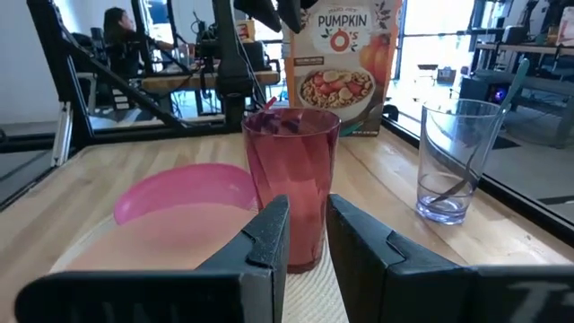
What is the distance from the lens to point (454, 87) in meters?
4.038

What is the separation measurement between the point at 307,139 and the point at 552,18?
3.957 m

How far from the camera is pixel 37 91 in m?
3.469

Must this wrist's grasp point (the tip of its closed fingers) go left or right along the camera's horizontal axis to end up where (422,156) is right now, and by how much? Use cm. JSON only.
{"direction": "right", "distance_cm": 16.3}

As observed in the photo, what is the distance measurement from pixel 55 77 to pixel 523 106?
456.0 centimetres

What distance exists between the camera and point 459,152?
0.329 m

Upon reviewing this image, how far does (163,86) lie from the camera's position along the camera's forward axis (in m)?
1.759

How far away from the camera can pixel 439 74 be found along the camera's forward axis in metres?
4.156

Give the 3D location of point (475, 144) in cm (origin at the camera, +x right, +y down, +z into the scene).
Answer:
(21.2, -2.0, 32.1)

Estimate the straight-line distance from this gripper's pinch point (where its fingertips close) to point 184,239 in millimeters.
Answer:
231

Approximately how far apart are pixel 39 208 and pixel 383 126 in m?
0.717

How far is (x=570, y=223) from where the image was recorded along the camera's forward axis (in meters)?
0.338

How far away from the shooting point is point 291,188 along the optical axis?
0.815 feet

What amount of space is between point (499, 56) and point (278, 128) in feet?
14.416

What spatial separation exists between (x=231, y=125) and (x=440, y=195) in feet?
1.667

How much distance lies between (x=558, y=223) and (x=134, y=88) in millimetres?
782

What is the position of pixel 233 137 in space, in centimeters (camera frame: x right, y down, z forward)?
(-12.5, -6.0, 70.1)

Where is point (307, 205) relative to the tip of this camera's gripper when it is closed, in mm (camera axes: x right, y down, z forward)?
(9, 20, 151)

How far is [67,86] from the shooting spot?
2.059 feet

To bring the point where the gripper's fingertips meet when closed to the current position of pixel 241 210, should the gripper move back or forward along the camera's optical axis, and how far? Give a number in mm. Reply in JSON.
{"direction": "forward", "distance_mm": 180}

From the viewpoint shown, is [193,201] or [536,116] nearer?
[193,201]

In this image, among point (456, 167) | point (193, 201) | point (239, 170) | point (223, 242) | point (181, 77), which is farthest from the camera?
point (181, 77)

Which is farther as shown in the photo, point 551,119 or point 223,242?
point 551,119

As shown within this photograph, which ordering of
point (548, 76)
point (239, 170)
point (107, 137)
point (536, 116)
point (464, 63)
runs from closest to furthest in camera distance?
point (239, 170) → point (107, 137) → point (548, 76) → point (536, 116) → point (464, 63)

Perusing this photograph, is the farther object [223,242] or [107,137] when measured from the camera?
[107,137]

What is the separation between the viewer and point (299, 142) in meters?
0.226

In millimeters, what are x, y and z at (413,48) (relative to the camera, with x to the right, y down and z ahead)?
(1869, -1669, 4203)
